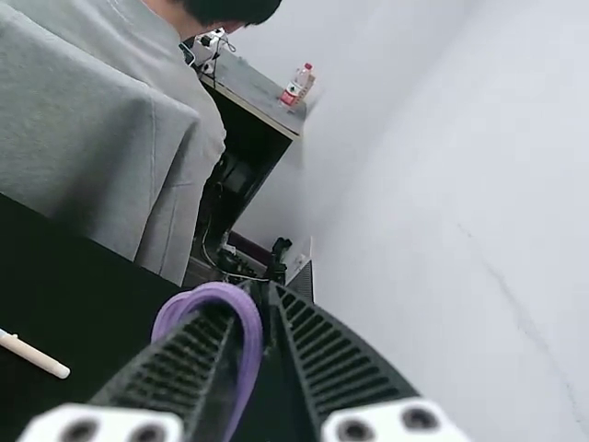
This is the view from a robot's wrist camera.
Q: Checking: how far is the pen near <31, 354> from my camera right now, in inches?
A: Roughly 16.4 inches
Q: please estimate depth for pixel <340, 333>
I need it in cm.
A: Roughly 10.6 centimetres
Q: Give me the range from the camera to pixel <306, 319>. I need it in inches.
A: Roughly 4.5 inches
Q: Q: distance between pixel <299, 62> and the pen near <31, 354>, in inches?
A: Roughly 67.1 inches
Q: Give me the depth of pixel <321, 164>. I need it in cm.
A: Roughly 179.5 centimetres
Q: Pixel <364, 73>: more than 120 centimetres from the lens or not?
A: Yes
